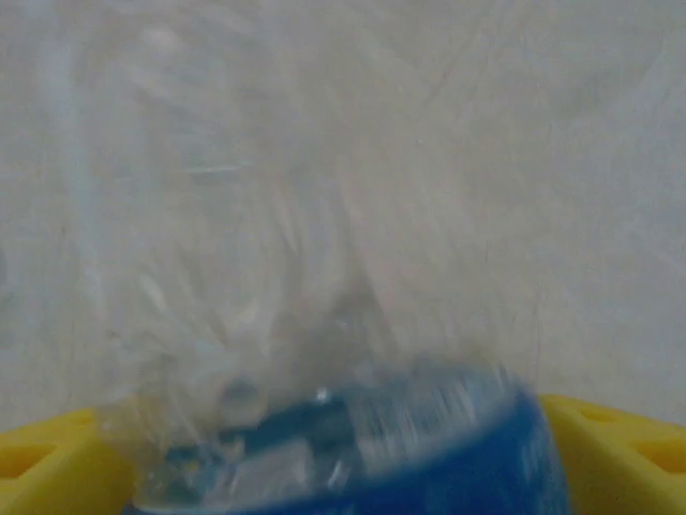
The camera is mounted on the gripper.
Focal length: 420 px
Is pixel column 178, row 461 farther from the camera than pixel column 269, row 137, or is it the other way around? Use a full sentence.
Comparing pixel column 269, row 137 and pixel column 178, row 461, the more distant object is pixel column 269, row 137.
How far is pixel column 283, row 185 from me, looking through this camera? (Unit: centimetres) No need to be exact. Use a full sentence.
The distance from the camera to pixel column 283, row 185 is 11 cm.
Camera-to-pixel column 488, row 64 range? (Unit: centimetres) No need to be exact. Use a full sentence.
From where the picture was taken, pixel column 488, row 64 is about 12 cm away.
